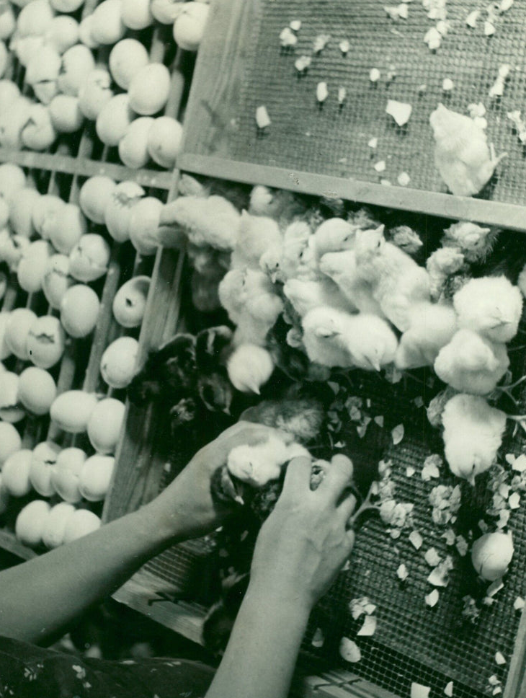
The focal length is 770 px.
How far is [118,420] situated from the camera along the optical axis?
1.04 m

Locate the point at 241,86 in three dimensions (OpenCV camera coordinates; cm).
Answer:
(-3, -34, 101)

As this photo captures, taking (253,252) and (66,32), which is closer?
(253,252)

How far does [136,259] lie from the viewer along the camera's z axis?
1.06m

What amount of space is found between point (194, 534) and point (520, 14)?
0.69m

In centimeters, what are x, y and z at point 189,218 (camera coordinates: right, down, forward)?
(-9, -16, 96)

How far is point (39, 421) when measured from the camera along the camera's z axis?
1138mm

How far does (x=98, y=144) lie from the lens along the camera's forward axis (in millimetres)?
1155

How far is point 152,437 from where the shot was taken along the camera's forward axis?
102cm

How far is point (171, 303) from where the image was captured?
3.32 feet

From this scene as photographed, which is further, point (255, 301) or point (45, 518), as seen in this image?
point (45, 518)

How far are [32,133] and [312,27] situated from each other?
453 millimetres

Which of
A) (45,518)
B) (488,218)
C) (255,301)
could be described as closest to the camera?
(488,218)

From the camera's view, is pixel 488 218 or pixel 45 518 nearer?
pixel 488 218

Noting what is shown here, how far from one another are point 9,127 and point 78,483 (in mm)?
549

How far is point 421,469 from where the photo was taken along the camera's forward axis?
861mm

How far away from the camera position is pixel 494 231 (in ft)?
2.56

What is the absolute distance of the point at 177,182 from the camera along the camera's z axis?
1.00 metres

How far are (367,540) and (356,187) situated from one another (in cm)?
40

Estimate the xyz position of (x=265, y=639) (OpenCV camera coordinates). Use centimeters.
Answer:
(0, 30, 79)

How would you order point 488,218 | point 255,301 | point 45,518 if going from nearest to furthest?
point 488,218, point 255,301, point 45,518

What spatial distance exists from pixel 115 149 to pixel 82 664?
2.35ft

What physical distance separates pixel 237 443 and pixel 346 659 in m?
0.28
